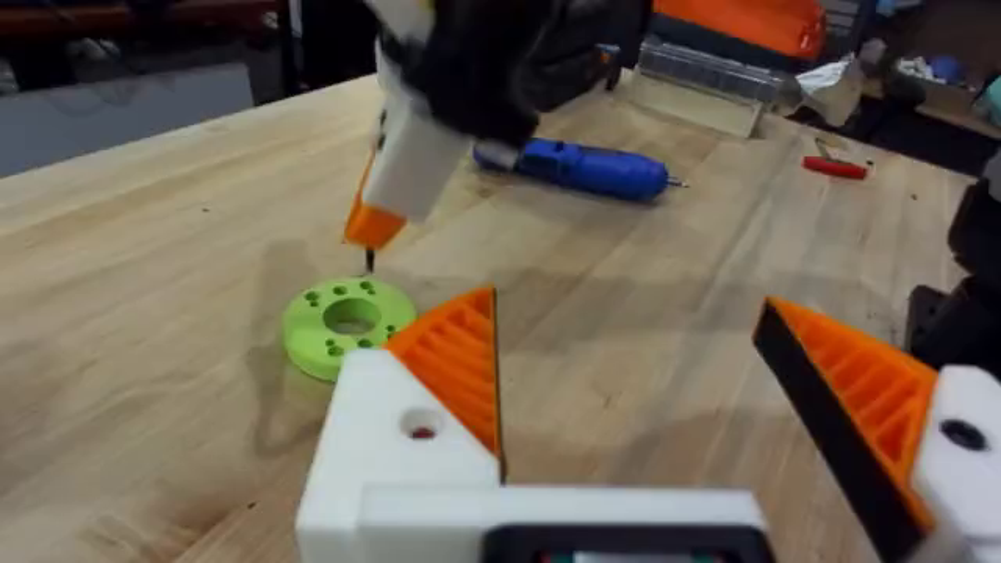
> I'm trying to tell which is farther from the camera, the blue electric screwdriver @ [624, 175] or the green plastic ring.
The blue electric screwdriver
